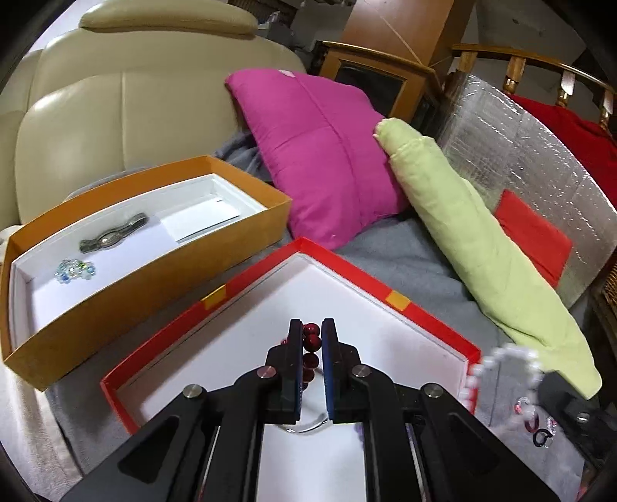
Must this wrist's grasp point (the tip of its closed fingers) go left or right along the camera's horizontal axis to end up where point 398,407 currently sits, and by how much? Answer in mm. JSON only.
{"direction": "right", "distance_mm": 28}

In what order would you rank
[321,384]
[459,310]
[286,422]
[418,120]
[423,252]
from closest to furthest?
[286,422] < [321,384] < [459,310] < [423,252] < [418,120]

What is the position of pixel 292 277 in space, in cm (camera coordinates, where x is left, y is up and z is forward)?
(1.8, -1.4, 26.6)

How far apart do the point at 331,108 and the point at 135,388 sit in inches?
18.51

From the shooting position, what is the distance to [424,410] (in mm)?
58

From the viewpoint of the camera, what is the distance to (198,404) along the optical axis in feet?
0.20

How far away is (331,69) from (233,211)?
800 mm

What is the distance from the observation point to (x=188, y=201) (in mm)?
308

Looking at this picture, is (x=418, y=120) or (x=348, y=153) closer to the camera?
(x=348, y=153)

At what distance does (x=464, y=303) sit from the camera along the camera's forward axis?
34.1 centimetres

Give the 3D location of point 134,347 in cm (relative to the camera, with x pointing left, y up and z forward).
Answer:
(15.4, -7.3, 15.9)

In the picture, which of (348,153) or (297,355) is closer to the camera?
(297,355)

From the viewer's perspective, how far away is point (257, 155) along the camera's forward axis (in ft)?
1.31

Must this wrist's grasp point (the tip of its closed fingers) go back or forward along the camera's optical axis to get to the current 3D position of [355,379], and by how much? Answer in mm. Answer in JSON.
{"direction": "back", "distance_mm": 56}

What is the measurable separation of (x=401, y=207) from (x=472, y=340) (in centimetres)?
26.8

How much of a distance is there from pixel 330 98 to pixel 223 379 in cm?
46.3

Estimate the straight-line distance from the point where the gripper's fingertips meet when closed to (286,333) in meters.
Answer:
0.09

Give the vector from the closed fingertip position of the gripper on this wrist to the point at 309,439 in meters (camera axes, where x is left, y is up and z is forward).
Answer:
(-0.001, -0.096, 0.013)

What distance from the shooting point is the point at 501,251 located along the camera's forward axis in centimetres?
35.2

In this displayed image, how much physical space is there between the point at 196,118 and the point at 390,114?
0.64 meters

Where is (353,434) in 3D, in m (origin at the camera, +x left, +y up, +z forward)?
(-0.036, -0.135, 0.151)

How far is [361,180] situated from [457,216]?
17.0 centimetres

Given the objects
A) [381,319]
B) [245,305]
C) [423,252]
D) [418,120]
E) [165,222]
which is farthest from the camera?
[418,120]

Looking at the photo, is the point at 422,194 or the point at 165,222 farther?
the point at 422,194

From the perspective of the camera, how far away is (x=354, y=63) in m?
0.62

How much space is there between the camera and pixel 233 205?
0.32 m

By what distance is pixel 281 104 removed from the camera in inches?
12.41
